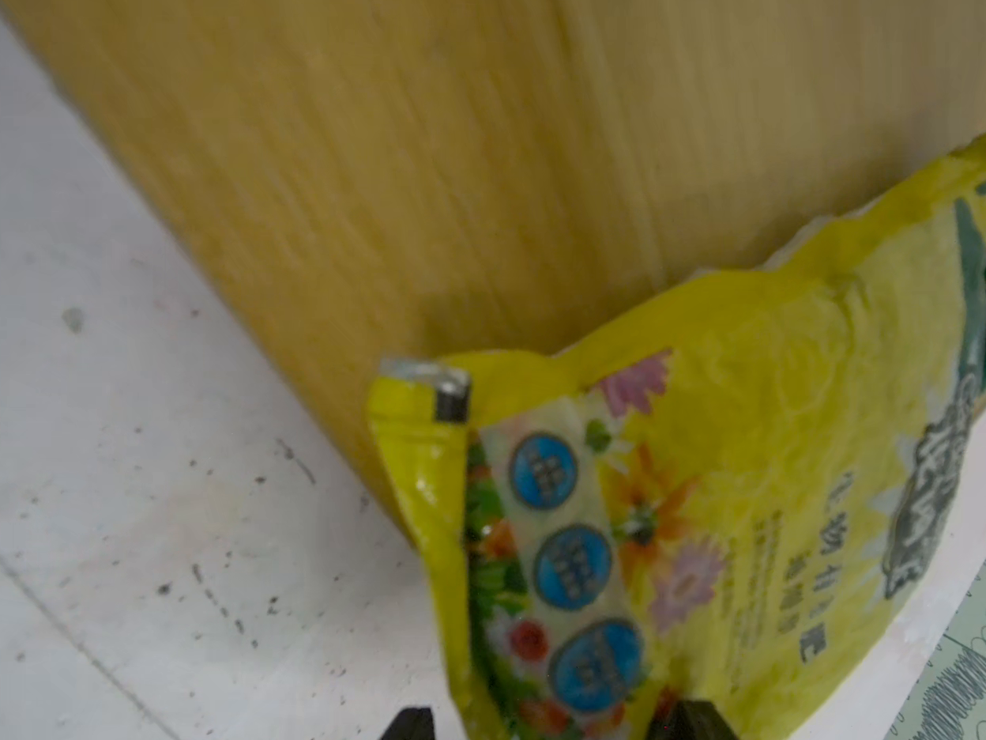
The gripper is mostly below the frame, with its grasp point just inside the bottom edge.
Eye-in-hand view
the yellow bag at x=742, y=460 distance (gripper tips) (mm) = 58
